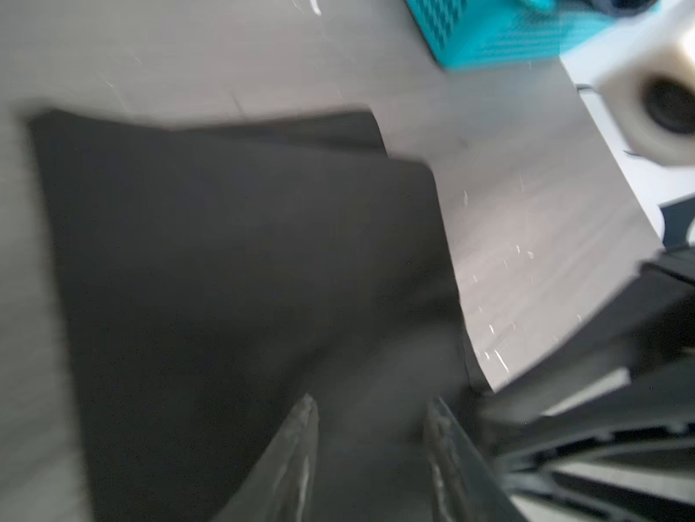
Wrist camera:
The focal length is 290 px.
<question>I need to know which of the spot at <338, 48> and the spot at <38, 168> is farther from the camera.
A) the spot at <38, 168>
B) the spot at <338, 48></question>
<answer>B</answer>
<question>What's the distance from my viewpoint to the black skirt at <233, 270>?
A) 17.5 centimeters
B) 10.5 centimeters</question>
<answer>A</answer>
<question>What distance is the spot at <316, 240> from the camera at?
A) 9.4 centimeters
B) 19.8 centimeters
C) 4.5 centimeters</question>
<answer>B</answer>
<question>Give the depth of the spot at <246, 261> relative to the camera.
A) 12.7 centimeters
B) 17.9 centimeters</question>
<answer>B</answer>
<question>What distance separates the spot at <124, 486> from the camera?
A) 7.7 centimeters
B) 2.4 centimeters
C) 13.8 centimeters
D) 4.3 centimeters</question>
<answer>C</answer>
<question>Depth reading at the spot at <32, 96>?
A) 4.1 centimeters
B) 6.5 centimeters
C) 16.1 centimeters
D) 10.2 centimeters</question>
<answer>C</answer>
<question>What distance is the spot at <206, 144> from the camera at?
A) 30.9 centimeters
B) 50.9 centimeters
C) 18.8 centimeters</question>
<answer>C</answer>
